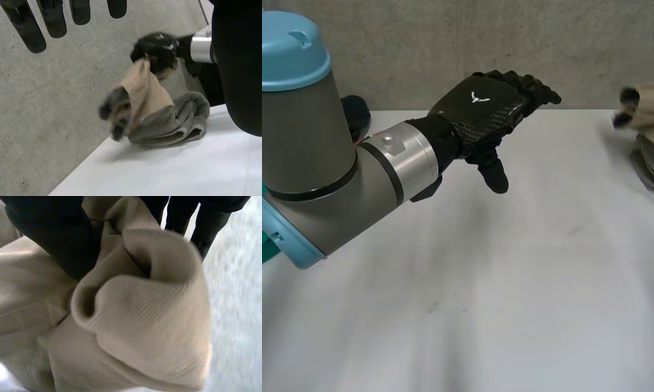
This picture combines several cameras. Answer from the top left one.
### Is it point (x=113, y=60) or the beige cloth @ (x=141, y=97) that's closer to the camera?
beige cloth @ (x=141, y=97)

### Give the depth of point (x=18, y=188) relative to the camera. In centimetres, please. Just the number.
59.6

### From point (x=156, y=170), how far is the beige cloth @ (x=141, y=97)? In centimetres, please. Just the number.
17.4

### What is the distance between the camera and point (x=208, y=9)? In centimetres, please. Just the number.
233.2

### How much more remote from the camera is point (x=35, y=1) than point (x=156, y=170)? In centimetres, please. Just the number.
27.4

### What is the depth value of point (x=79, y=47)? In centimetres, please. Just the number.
91.2

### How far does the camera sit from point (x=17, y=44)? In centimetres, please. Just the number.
69.6

